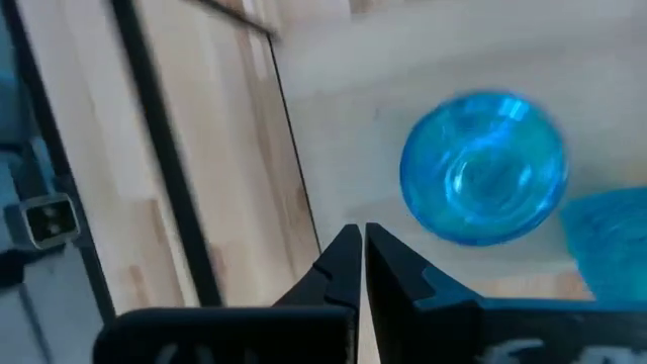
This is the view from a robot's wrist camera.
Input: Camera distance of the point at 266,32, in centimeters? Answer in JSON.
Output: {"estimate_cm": 21.8}
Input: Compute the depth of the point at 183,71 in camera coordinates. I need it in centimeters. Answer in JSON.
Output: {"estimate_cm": 29.7}
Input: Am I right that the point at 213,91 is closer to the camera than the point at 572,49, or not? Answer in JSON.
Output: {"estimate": false}
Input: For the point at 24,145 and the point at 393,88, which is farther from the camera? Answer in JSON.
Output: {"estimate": "point at 24,145"}
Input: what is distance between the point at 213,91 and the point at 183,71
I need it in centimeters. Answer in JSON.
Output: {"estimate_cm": 3.5}
